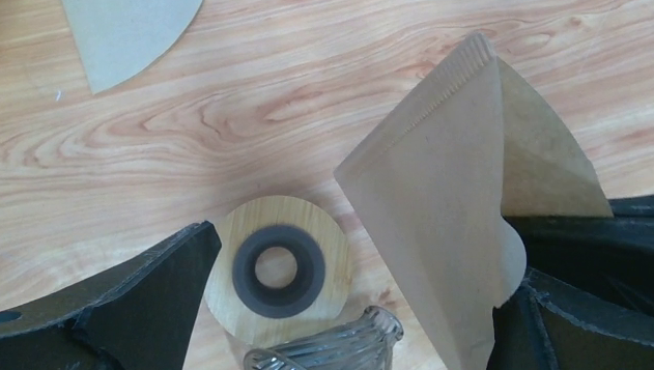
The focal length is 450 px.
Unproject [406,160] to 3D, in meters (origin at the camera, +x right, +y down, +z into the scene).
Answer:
(0.023, -0.007, 0.130)

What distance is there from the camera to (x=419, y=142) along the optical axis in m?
0.12

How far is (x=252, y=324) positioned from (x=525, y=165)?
0.750 ft

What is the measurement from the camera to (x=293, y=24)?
13.21 inches

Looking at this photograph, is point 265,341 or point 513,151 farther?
point 265,341

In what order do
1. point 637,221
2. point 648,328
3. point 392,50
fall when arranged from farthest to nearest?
1. point 392,50
2. point 637,221
3. point 648,328

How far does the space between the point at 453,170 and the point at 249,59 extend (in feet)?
0.82

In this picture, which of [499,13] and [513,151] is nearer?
[513,151]

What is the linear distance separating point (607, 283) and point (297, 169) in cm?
24.6

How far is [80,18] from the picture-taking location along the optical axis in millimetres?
304

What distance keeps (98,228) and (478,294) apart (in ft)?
0.87

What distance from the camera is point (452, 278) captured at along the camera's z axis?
0.403 ft

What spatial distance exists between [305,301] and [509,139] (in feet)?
0.73

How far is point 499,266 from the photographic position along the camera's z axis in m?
0.10

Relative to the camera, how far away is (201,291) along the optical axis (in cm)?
14.2

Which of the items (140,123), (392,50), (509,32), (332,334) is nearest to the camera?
(332,334)

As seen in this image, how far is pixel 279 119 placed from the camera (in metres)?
0.33

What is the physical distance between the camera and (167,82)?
0.31 meters

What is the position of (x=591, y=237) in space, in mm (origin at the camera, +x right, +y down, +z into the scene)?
(58, 12, 98)

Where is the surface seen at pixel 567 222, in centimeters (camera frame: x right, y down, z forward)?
(5.7, 0.9, 10.6)

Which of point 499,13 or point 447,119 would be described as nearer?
point 447,119

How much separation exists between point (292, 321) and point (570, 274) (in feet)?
0.70

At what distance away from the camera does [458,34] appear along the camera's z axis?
0.36 m
